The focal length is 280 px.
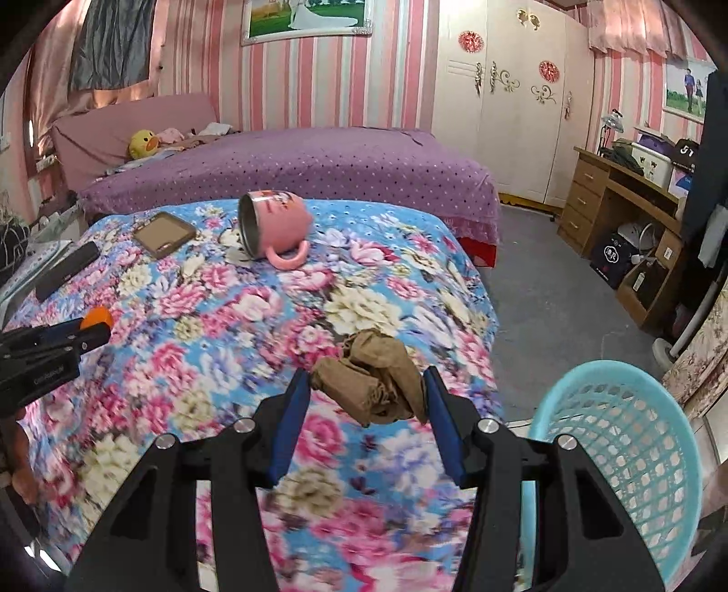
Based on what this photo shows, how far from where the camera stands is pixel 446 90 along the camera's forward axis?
5.501 feet

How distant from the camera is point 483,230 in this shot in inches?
36.92

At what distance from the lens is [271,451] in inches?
2.53

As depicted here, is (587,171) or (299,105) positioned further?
(299,105)

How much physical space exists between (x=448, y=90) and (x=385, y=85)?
78.5cm

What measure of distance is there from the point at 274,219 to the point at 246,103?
9.813ft

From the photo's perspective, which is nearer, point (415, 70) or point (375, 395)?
point (375, 395)

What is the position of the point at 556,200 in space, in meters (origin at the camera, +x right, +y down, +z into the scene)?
(1.846, -0.948, 2.120)

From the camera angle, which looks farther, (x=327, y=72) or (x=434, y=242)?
(x=327, y=72)

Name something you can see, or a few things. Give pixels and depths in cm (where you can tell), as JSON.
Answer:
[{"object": "crumpled brown paper wad", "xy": [371, 387], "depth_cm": 10.1}, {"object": "light blue mesh basket", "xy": [646, 437]}]

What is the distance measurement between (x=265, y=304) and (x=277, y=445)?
191mm

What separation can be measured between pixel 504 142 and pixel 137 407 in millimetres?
2619

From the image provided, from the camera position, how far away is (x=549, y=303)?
3.624 ft

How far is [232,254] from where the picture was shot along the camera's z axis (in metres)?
0.304

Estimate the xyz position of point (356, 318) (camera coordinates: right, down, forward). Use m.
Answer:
(-0.007, 0.015, 0.229)

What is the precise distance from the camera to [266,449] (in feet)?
0.213

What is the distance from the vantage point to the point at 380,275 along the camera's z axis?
273 mm

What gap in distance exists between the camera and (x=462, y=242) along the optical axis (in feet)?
3.289
